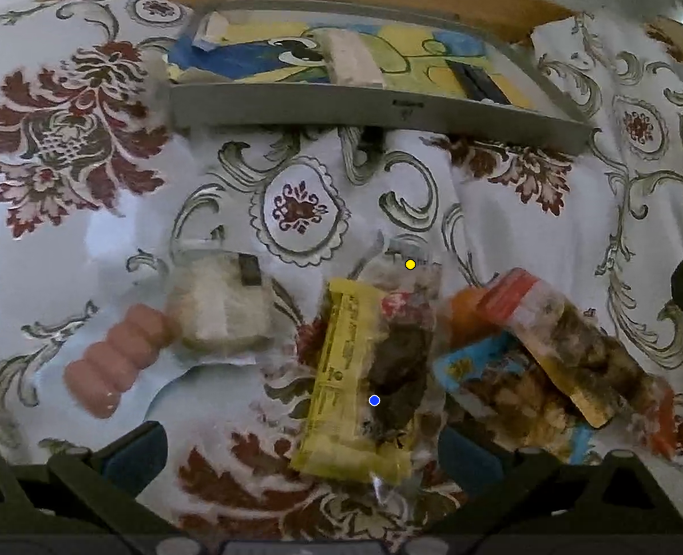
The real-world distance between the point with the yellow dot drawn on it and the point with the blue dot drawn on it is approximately 88 mm.
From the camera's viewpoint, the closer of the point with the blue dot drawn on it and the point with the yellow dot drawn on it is the point with the blue dot drawn on it.
